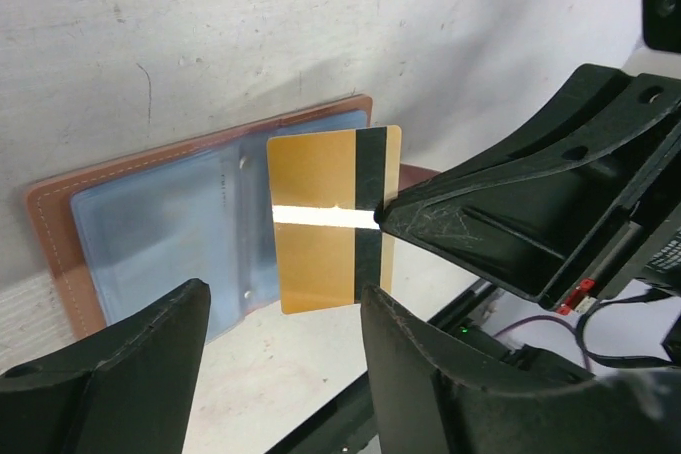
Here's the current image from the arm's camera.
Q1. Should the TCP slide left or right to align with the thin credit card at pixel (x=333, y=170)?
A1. right

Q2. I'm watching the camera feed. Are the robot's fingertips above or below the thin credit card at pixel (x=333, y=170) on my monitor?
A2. below

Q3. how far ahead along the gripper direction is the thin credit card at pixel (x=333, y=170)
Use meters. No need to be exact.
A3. about 0.05 m

